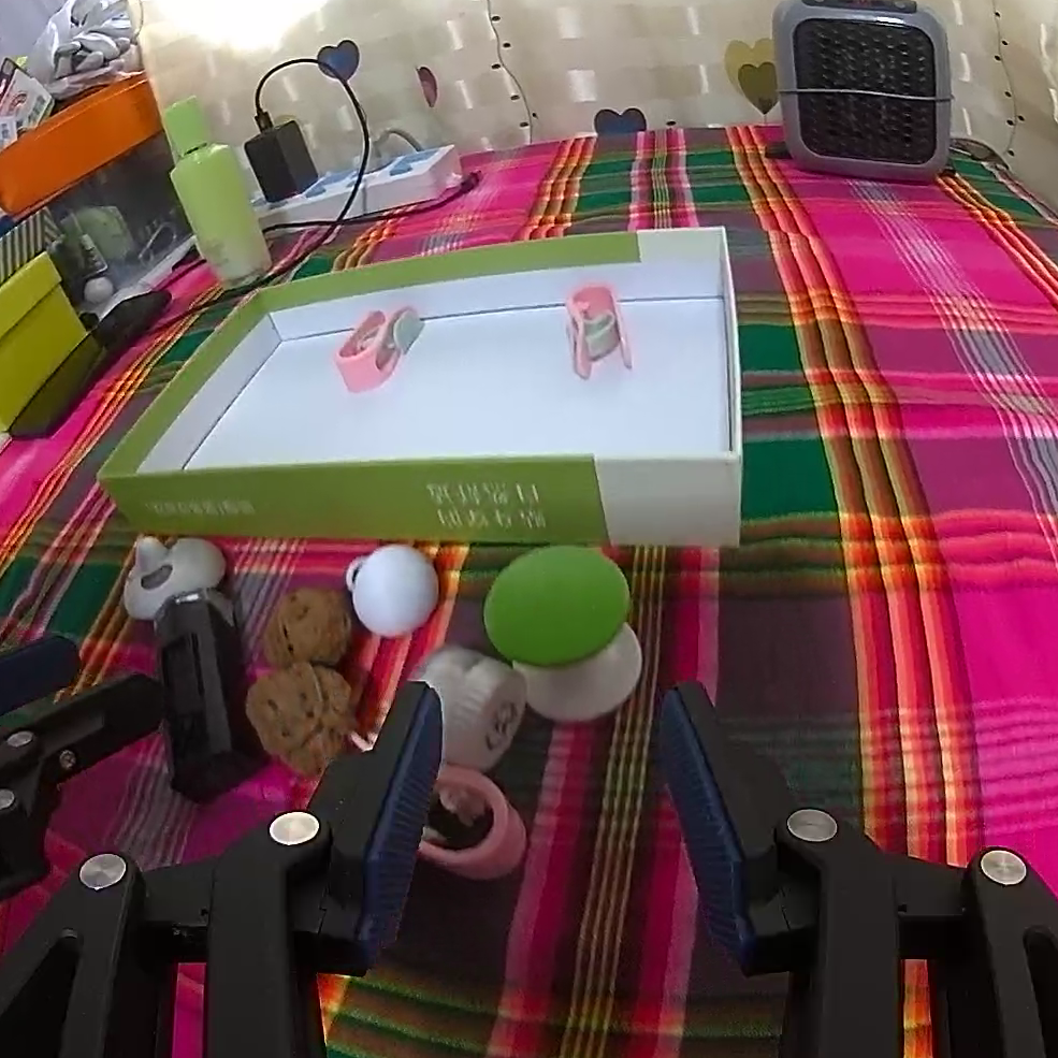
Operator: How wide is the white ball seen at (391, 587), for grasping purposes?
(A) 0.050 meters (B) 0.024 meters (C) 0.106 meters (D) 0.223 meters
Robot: B
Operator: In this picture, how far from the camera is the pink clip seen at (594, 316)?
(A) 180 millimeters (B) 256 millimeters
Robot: B
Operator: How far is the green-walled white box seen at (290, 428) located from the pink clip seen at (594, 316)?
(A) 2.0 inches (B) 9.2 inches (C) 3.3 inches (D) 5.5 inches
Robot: D
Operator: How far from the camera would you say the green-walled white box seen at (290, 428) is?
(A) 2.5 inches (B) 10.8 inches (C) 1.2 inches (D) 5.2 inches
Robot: B
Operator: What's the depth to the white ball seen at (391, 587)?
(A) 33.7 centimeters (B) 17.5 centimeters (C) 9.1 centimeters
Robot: B
